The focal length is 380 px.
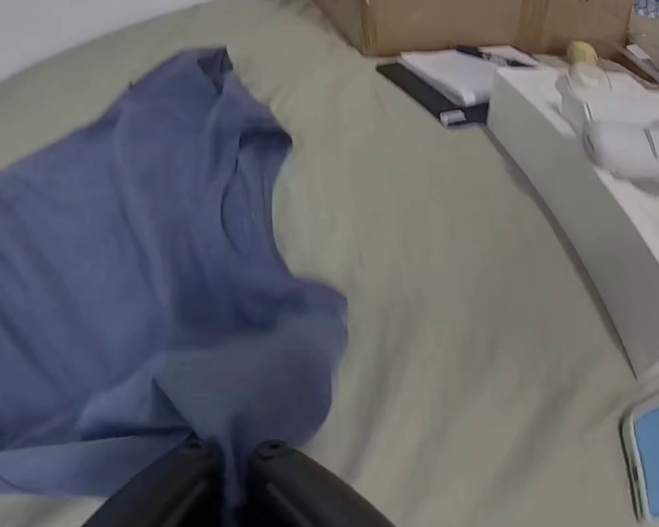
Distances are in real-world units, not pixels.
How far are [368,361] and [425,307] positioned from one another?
0.175ft

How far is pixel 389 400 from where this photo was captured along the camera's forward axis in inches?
8.31

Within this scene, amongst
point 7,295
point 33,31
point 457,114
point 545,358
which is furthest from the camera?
point 33,31

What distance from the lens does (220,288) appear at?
10.06 inches

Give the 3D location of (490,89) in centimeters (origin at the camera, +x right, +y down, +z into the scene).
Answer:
(18.3, -18.2, 37.0)

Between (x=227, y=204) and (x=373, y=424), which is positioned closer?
(x=373, y=424)

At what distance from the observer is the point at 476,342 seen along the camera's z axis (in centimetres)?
23.1

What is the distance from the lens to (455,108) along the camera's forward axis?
1.234ft

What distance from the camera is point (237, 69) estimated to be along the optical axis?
0.48 meters

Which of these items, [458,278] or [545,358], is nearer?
[545,358]

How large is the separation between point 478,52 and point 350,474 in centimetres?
52.9

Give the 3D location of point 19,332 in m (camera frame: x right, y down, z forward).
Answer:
(-0.237, 0.056, 0.223)

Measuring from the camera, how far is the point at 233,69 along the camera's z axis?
48.7cm

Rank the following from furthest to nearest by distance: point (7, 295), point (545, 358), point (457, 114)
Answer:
1. point (457, 114)
2. point (7, 295)
3. point (545, 358)

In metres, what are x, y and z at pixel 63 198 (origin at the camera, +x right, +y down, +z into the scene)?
(-0.270, -0.069, 0.320)

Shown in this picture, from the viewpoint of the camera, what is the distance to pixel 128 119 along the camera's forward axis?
1.223ft

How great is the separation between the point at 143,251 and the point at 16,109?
2.076 feet

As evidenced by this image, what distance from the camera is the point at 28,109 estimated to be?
53.0cm

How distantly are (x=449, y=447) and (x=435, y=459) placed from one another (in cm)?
1.0

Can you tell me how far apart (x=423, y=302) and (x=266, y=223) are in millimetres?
131

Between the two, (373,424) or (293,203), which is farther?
(293,203)

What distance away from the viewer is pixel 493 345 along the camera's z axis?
0.752 ft
